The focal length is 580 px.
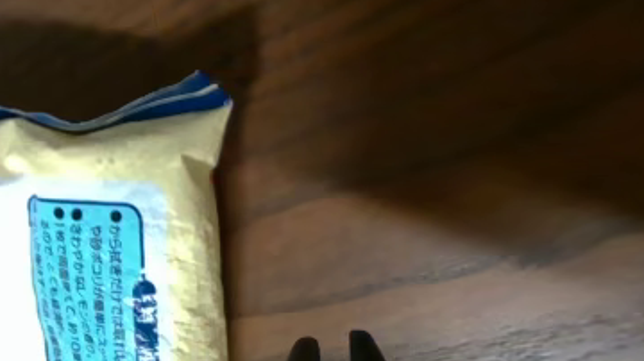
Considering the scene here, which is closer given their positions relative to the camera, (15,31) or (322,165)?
(322,165)

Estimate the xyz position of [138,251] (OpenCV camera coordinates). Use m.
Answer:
(-0.040, 0.015, 0.126)

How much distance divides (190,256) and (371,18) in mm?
65

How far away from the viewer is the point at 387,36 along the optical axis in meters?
0.12

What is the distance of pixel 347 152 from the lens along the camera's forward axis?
0.434 ft

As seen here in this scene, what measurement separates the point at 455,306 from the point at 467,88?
0.157ft

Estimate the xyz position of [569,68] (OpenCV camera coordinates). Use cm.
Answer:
(4.8, -2.2, 11.3)

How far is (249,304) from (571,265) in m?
0.08

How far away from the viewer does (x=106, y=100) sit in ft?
0.51

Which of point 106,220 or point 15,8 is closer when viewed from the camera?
point 106,220

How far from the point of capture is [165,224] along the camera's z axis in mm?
124

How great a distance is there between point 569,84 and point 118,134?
0.09m

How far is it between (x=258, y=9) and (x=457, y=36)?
4.6 centimetres

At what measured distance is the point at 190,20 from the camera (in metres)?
0.14

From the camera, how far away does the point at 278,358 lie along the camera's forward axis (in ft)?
0.48

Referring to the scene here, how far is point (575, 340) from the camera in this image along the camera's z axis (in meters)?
0.12

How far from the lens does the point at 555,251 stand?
119 millimetres

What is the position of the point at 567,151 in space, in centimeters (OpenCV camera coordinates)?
(4.9, -0.6, 11.5)

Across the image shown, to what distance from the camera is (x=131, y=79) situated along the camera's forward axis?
15.1 centimetres

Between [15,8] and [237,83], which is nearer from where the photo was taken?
[237,83]

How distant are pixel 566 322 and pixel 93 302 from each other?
10.3cm
